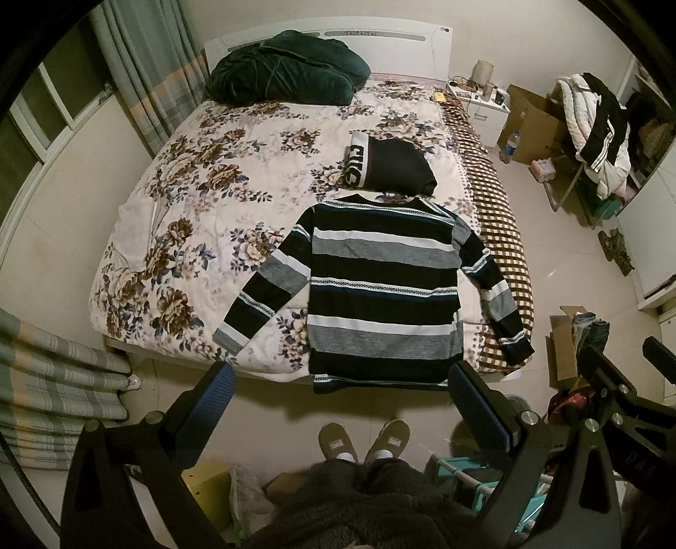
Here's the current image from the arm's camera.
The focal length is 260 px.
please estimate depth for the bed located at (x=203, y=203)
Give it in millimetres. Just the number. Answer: 849
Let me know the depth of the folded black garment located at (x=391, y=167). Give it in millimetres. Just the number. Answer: 775
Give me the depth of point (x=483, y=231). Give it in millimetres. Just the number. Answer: 731
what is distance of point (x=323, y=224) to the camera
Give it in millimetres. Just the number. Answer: 755
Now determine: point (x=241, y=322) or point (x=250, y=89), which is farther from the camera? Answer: point (x=250, y=89)
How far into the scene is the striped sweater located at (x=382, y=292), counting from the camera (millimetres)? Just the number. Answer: 678
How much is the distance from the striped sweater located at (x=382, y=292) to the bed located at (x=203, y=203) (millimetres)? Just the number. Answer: 733
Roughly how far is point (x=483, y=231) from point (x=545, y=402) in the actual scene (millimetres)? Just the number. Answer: 979
